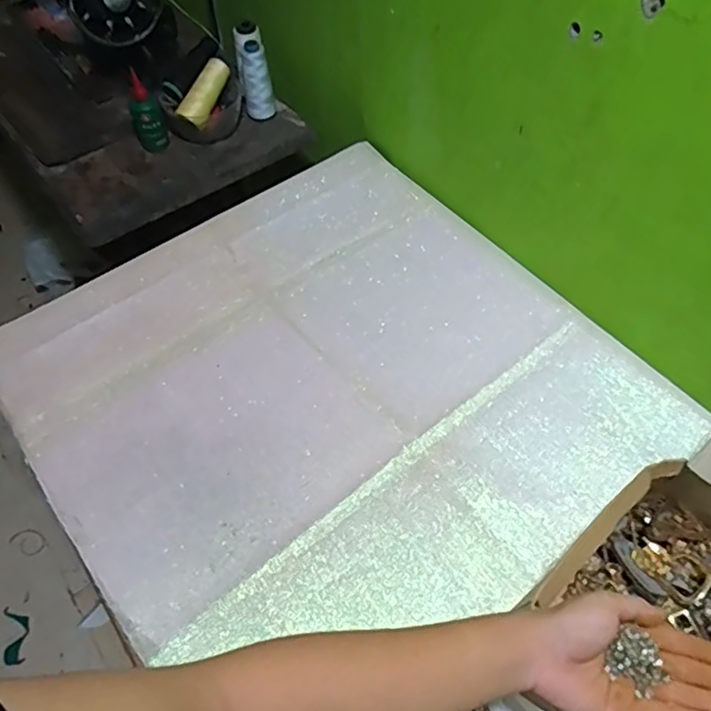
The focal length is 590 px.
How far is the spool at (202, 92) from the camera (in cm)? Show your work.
Endpoints: (226, 63), (188, 121)
Real size ≈ 10.5 cm
Apparent size = √((226 - 188)² + (121 - 63)²) = 69 px
Depth = focal length × real size / apparent size = 590 × 10.5 / 69 = 89.8 cm
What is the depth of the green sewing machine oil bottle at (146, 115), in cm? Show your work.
Endpoints: (130, 67), (158, 152)
Real size ≈ 13.1 cm
Apparent size = √((158 - 130)² + (152 - 67)²) = 89 px
Depth = focal length × real size / apparent size = 590 × 13.1 / 89 = 86.8 cm
